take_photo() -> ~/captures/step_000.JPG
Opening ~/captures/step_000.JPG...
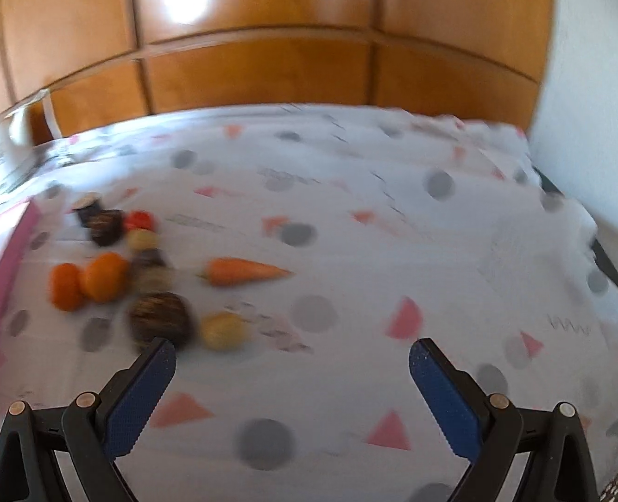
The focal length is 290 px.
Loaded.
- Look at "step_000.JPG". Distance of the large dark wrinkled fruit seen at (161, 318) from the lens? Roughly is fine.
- 15 centimetres.
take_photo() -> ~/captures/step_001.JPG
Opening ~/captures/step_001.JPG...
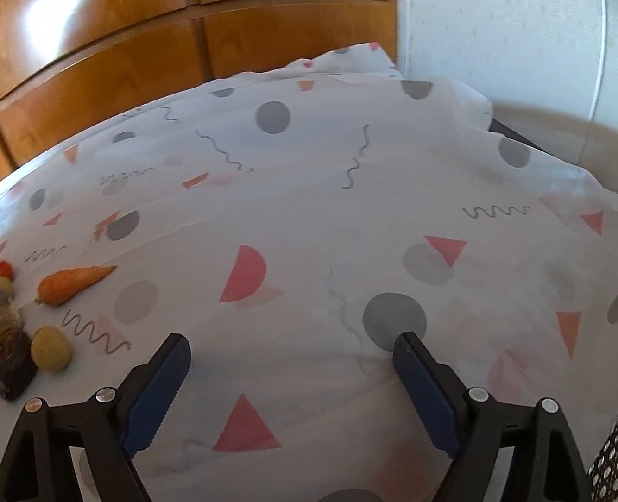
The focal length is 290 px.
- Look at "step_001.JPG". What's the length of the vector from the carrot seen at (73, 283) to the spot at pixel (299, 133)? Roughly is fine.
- 21 centimetres.
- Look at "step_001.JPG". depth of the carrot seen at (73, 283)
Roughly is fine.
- 14 centimetres.
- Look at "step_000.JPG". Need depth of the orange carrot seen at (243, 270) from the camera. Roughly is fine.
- 20 centimetres.
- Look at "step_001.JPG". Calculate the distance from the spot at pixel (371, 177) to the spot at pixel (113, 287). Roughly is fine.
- 19 centimetres.
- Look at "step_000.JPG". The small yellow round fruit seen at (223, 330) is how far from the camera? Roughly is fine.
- 16 centimetres.
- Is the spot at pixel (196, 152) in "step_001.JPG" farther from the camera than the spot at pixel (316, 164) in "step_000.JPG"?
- No.
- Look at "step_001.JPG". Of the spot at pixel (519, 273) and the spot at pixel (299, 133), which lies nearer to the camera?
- The spot at pixel (519, 273).
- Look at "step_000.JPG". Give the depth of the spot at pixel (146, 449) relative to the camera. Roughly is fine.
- 11 centimetres.
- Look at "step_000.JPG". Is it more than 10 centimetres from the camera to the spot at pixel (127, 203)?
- Yes.
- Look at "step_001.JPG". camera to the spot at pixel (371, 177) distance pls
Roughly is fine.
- 20 centimetres.
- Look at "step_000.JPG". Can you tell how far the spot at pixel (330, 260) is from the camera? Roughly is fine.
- 23 centimetres.
